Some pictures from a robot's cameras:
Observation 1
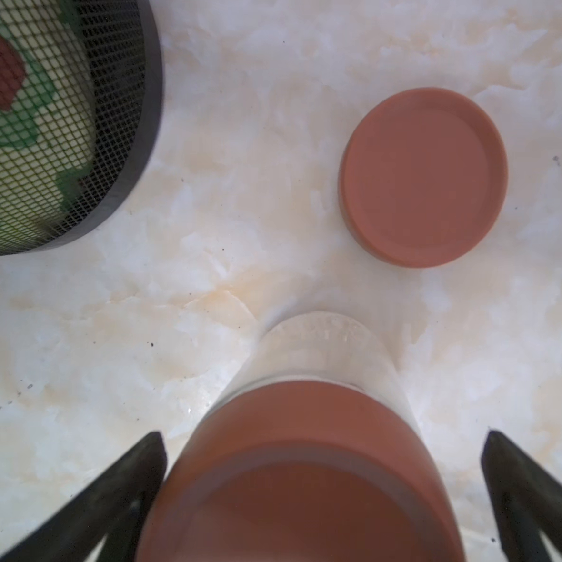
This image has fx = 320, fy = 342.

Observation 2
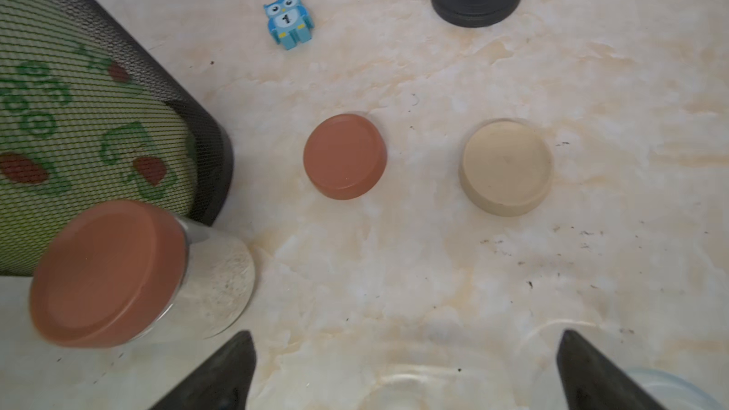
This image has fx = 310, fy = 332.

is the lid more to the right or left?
Left
